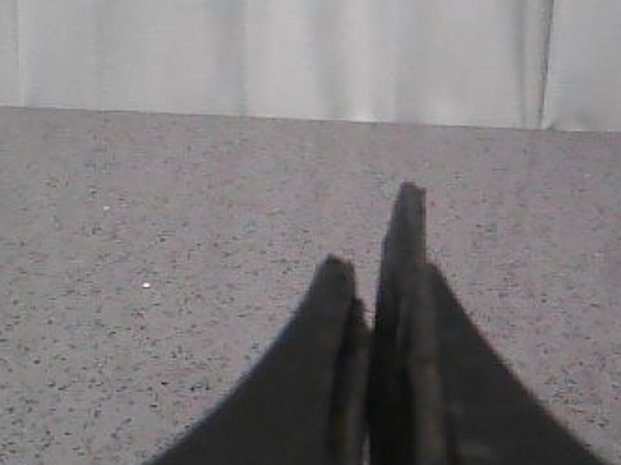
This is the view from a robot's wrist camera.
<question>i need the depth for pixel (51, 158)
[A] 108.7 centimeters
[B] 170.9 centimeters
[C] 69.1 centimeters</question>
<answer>[C] 69.1 centimeters</answer>
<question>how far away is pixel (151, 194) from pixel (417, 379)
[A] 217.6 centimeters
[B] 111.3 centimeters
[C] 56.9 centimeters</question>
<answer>[C] 56.9 centimeters</answer>
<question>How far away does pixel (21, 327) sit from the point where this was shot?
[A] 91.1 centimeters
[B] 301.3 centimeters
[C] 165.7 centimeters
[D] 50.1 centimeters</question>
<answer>[D] 50.1 centimeters</answer>
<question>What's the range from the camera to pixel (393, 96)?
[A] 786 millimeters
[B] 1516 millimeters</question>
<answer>[A] 786 millimeters</answer>
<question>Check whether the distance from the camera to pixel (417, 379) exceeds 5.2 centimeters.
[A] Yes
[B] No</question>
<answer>[A] Yes</answer>
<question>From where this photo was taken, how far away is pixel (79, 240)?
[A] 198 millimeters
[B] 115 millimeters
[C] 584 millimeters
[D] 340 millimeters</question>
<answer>[C] 584 millimeters</answer>
